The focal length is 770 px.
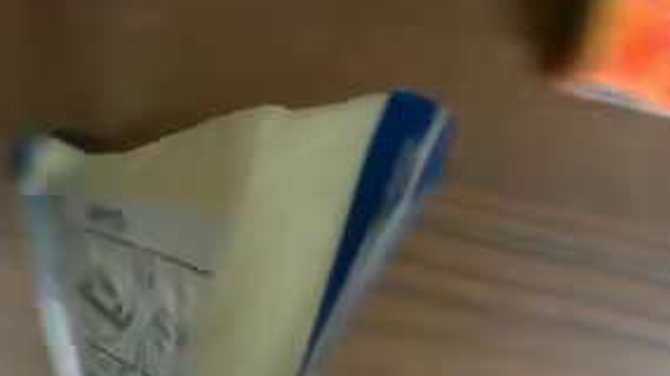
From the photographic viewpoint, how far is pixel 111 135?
252 millimetres

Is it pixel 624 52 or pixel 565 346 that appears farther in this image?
pixel 565 346

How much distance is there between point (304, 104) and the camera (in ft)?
0.827

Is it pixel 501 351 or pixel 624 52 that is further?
pixel 501 351

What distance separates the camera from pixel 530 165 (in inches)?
10.00

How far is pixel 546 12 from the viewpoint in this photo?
0.249 metres

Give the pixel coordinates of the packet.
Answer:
[222, 245]

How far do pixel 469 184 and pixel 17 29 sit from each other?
0.158 metres

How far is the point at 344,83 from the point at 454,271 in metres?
0.071

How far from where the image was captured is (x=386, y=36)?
250 millimetres

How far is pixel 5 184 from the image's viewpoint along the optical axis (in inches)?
10.00

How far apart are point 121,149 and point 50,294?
0.059 m

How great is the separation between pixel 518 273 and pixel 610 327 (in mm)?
33

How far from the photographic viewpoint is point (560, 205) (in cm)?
25.5

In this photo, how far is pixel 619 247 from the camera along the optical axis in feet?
0.844

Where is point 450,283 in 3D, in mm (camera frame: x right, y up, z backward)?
(36, -31, -258)

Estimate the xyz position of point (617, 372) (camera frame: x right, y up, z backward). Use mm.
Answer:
(89, -60, -261)
